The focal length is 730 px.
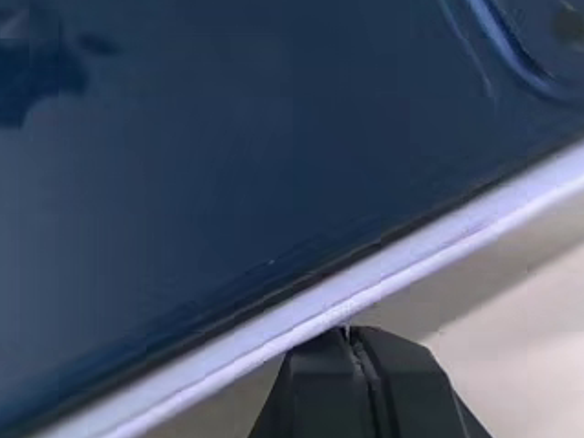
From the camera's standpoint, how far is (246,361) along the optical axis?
8.7cm

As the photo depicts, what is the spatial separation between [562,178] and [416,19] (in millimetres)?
31

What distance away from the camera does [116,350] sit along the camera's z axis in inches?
3.12

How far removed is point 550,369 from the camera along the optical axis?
11.5 centimetres

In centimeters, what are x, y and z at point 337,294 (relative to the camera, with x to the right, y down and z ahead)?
(0.6, 1.0, 9.1)

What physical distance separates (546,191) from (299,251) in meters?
0.040

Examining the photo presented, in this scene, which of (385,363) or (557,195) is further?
(557,195)

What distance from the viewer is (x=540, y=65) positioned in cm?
10.1

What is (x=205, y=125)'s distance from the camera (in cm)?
9.0

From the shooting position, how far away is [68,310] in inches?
3.12

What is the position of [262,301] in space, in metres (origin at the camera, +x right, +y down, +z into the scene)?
(-0.004, 0.010, 0.086)

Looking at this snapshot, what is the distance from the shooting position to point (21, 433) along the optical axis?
3.03 inches

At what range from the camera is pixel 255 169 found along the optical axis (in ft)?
0.296

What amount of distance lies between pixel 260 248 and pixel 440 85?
33mm

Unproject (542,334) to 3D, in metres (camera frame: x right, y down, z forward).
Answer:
(0.041, 0.019, 0.116)

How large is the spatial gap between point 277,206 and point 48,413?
36 millimetres

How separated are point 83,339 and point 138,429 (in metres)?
0.013

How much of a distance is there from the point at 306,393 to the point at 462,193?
0.036 meters

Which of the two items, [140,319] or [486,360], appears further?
[486,360]

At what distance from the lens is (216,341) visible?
8.6cm
